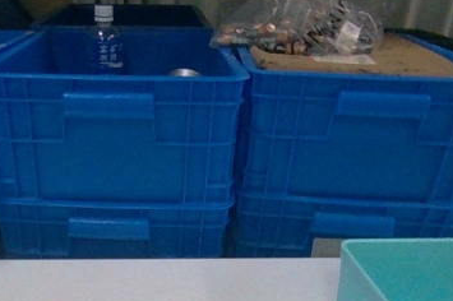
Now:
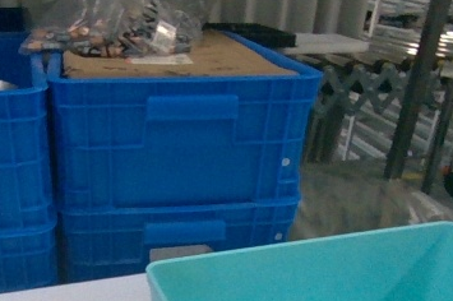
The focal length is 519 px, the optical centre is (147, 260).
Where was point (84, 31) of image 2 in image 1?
[271, 28]
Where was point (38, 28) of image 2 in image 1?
[228, 24]
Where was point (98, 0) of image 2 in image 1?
[289, 0]
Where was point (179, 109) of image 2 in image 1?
[369, 104]
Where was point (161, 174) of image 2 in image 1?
[338, 166]
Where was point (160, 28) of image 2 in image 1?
[344, 28]
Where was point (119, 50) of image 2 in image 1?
[303, 48]
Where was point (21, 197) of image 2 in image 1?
[209, 174]
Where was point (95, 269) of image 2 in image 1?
[259, 250]
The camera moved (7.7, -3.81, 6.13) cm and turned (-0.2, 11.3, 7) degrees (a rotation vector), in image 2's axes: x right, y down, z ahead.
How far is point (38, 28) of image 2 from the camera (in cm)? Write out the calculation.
Match in image 1: (228, 24)
Lens distortion: small
Without the rotation = (228, 24) rotated by (0.2, -11.3, -7) degrees = (96, 21)
Shift in x = 96 - 38 = 58 px
Pixels from centre = 96 - 147 = -51 px
Depth = (focal length * move right - pixels from centre * move ahead) / shift = (519 * 7.7 - (-51) * 6.13) / 58 = (3996.3 - (-312.63)) / 58 = 4308.93 / 58 = 74.3 cm
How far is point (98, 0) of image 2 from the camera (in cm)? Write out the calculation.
Match in image 1: (289, 0)
Lens distortion: small
Without the rotation = (289, 0) rotated by (0.2, -11.3, -7) degrees = (152, -4)
Shift in x = 152 - 98 = 54 px
Pixels from centre = 152 - 147 = 5 px
Depth = (focal length * move right - pixels from centre * move ahead) / shift = (519 * 7.7 - 5 * 6.13) / 54 = (3996.3 - 30.65) / 54 = 3965.65 / 54 = 73.4 cm
